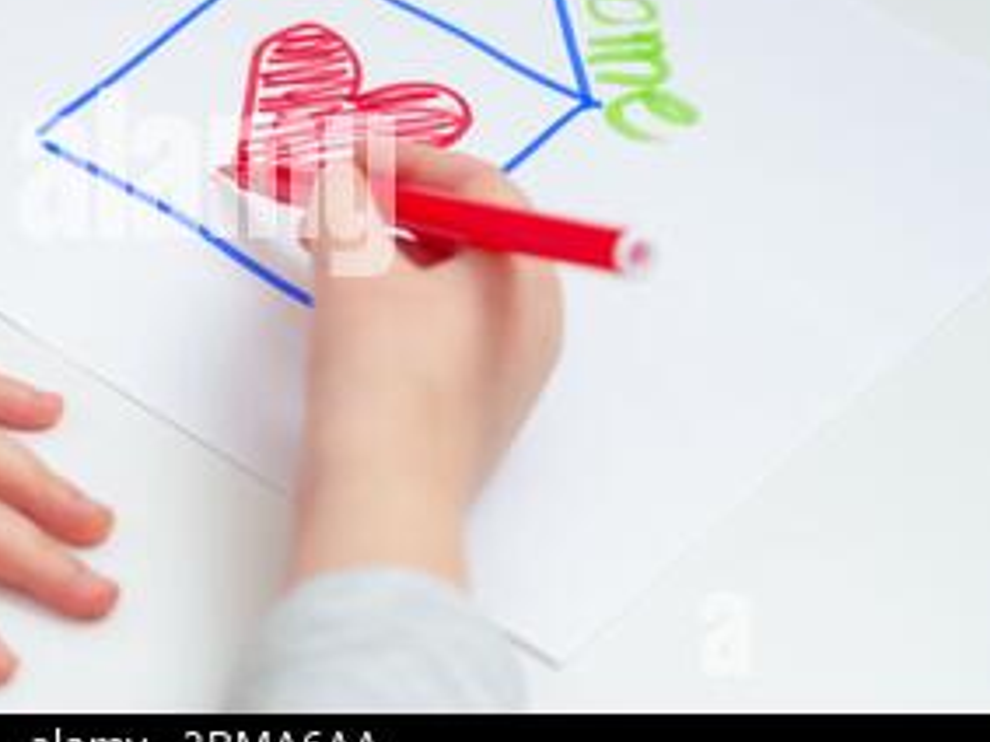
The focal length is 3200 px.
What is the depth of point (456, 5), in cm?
91.1
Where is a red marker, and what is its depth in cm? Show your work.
Pixel: (481, 225)
Edges: (222, 173), (652, 257)
Span in the image = sqrt((652 - 222)**2 + (257 - 173)**2) = 438 px
Actual span ~ 10.8 cm
Depth = focal length * actual span / span in the image = 3200 * 10.8 / 438 = 78.9 cm
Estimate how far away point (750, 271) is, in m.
0.840
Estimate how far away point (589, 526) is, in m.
0.787
